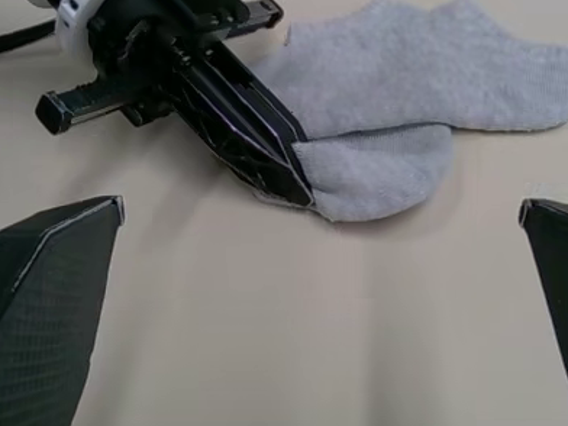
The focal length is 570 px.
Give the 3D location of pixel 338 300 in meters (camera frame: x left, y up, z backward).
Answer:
(-0.018, -0.029, -0.192)

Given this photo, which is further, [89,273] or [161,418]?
[161,418]

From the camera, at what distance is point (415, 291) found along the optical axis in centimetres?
19.0

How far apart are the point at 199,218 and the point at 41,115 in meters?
0.07

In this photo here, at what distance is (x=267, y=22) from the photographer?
273 mm

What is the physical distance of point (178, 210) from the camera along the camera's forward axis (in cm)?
23.0

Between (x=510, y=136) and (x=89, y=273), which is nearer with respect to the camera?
(x=89, y=273)

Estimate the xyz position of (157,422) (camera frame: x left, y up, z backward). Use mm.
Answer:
(37, -61, -170)

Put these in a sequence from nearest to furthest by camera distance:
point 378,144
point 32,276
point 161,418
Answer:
point 32,276 < point 161,418 < point 378,144

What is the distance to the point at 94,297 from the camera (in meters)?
0.09

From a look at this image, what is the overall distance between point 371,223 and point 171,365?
87 millimetres

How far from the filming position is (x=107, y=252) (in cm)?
10.0

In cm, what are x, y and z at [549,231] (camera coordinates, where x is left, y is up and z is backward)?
(-4.4, -0.3, -9.4)

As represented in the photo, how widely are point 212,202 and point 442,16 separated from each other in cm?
17.5

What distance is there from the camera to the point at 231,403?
17.2cm

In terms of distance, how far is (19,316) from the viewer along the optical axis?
6.6cm

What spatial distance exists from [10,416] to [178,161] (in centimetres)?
19.4

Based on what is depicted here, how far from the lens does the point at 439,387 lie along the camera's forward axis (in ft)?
0.55

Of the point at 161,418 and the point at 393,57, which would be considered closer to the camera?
the point at 161,418

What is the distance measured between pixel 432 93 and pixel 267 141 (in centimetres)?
8.7

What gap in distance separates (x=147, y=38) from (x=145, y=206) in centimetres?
6.8

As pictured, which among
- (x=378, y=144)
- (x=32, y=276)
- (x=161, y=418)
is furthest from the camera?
(x=378, y=144)

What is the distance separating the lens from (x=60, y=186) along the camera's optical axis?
0.25 m
